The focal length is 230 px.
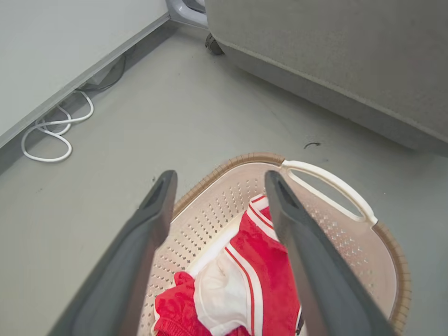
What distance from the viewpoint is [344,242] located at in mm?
285

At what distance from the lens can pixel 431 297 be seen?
0.318m

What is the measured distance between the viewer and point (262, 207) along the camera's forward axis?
13.09 inches

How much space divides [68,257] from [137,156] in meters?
0.223

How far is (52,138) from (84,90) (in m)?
0.155

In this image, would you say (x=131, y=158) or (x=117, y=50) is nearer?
(x=131, y=158)

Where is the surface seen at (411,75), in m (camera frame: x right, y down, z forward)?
(0.236, -0.117, 0.272)

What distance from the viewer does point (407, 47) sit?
0.255m

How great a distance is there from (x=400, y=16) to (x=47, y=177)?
0.665 meters

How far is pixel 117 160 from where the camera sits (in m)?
0.498

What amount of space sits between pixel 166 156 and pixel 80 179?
0.188 m

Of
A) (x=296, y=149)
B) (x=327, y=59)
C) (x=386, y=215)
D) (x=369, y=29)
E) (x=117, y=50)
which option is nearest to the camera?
(x=369, y=29)

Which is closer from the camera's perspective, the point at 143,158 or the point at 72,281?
the point at 72,281

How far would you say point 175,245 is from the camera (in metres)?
0.304

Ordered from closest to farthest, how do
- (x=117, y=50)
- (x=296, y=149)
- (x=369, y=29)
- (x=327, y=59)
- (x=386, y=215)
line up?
1. (x=369, y=29)
2. (x=327, y=59)
3. (x=386, y=215)
4. (x=296, y=149)
5. (x=117, y=50)

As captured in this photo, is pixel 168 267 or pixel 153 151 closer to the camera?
pixel 168 267

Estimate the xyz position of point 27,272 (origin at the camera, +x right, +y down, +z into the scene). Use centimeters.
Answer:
(-35.1, 18.7, 40.4)

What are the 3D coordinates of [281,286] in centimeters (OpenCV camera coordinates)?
(6.5, 13.5, 26.2)

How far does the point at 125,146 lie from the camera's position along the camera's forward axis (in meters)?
0.512

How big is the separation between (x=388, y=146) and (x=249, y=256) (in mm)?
354

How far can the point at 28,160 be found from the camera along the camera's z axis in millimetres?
524

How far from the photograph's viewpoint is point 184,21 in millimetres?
627

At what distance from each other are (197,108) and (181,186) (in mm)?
206
